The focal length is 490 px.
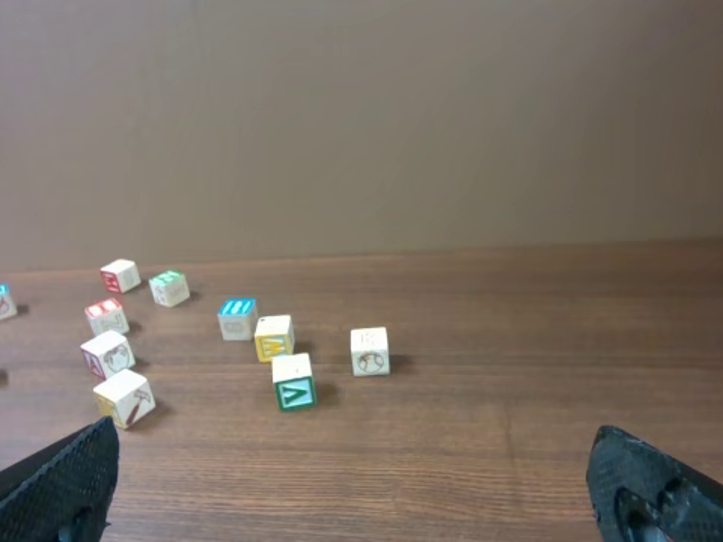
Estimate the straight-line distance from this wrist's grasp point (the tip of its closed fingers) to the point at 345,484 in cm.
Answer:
23.7

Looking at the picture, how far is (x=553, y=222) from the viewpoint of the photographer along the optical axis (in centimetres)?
59.6

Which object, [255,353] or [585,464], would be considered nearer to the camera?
[585,464]

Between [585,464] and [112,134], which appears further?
[112,134]

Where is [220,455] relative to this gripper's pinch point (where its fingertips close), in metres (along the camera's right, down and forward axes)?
(-0.097, 0.095, 0.246)

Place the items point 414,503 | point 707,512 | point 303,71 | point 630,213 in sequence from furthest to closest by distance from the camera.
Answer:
point 630,213 → point 303,71 → point 414,503 → point 707,512

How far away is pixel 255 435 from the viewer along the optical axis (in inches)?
13.96

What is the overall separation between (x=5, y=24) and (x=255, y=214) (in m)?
0.348

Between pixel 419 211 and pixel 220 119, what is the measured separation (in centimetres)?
26.1

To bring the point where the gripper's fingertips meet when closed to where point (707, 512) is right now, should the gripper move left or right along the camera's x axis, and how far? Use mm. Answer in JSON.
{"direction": "right", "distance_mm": 48}

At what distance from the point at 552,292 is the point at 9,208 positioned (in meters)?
0.689

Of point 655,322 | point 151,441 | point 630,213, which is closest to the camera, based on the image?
point 151,441

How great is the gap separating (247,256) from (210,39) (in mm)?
264

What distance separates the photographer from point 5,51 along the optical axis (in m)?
0.553

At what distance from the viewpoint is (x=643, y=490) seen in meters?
0.078

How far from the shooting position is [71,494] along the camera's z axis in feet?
0.259

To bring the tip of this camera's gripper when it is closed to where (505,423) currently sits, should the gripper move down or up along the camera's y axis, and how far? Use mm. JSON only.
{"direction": "down", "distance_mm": 73}

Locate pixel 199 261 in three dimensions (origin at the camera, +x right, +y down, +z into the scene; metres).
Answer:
(-0.219, -0.013, 0.657)

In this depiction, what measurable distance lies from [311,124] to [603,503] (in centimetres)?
53.0

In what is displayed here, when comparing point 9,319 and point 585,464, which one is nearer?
point 585,464

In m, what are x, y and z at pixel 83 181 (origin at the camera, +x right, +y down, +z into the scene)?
(-0.357, -0.115, 0.618)

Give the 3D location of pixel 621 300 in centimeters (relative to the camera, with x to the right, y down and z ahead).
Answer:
(25.4, 2.9, 47.9)

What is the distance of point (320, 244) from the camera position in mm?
633

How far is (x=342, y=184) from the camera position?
0.595 meters

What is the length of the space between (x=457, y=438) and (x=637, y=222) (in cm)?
40.6

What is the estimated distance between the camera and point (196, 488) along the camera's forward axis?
1.035 feet

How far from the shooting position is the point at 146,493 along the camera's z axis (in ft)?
1.038
